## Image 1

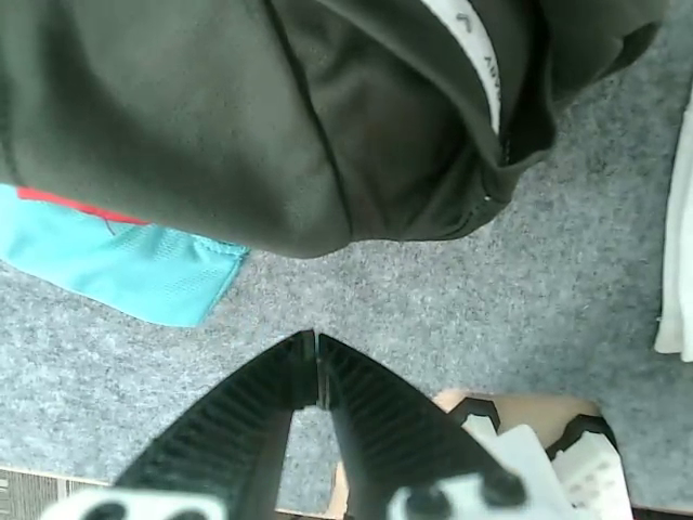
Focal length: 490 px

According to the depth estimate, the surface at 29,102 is 98 millimetres from the camera.
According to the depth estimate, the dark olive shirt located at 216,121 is 121 millimetres from the camera.
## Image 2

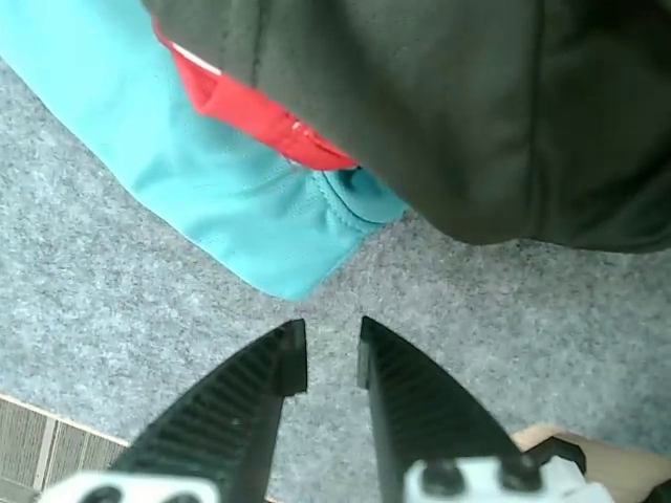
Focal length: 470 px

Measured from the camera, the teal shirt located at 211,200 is 156 millimetres away.
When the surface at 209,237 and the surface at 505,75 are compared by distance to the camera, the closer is the surface at 505,75.
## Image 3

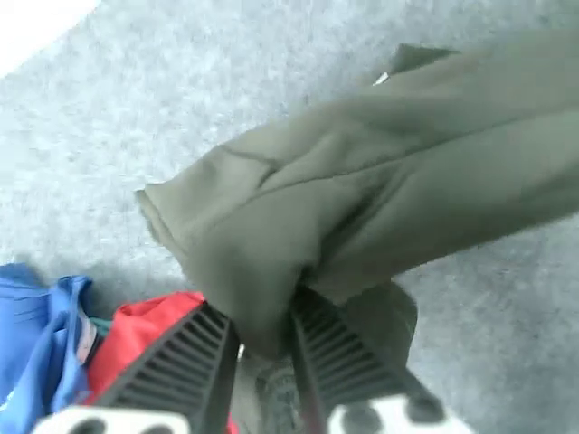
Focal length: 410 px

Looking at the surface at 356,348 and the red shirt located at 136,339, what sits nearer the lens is the surface at 356,348.
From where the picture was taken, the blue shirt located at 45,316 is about 309 millimetres away.
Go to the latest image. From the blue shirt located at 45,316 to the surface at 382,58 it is 319 millimetres.
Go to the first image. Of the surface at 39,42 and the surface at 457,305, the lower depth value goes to the surface at 39,42.
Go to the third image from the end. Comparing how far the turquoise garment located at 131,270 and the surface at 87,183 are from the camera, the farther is the turquoise garment located at 131,270.
